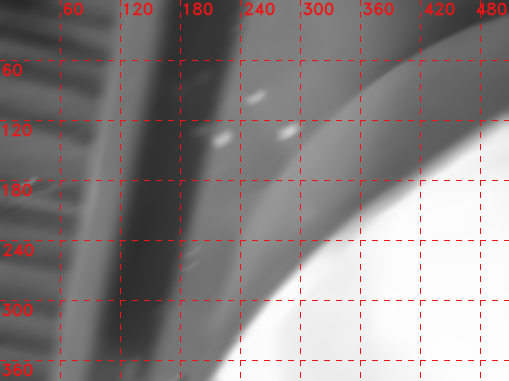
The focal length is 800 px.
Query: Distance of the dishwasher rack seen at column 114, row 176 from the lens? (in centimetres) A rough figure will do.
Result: approx. 10 centimeters
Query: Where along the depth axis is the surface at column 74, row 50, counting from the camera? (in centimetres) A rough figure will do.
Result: approx. 11 centimeters
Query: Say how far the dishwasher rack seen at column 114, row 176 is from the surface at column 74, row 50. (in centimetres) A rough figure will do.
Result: approx. 2 centimeters
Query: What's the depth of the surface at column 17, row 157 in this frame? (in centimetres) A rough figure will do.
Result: approx. 11 centimeters
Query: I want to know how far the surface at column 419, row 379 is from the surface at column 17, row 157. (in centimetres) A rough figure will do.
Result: approx. 7 centimeters
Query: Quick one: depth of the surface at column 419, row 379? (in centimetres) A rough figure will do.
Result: approx. 13 centimeters
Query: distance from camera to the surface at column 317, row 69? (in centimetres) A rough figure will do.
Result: approx. 11 centimeters
